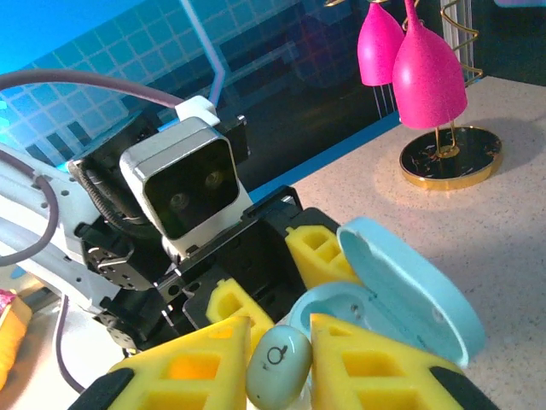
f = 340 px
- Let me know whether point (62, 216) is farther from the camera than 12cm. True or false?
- true
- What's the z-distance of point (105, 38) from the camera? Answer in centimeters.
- roughly 55.1cm
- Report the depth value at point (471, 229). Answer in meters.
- roughly 0.453m
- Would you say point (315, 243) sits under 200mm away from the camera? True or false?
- true
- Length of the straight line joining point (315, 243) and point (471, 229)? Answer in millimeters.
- roughly 378mm
